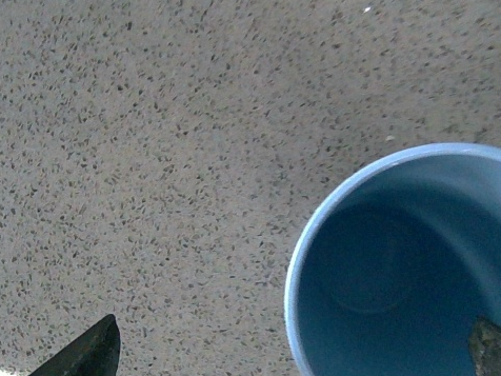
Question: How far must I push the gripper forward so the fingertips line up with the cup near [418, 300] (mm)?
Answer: 78 millimeters

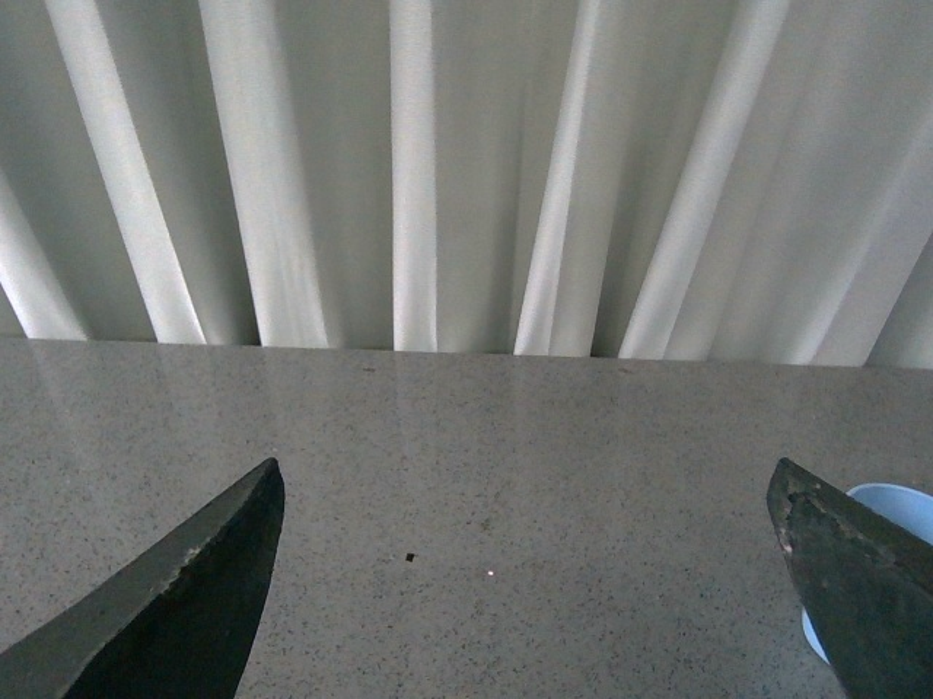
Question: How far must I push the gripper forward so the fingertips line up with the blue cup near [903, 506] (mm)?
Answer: 172 millimeters

